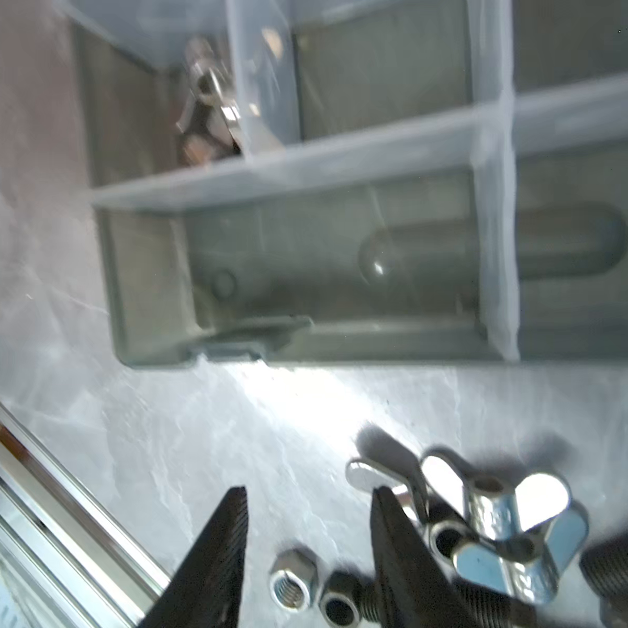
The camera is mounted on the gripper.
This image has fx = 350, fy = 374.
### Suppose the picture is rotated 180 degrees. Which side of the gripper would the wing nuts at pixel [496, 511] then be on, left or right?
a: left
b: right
a

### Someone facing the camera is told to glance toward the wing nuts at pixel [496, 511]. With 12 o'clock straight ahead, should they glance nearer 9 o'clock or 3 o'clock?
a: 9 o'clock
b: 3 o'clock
a

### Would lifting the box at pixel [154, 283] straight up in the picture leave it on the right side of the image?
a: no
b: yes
a

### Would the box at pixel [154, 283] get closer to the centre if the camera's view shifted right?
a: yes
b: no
b

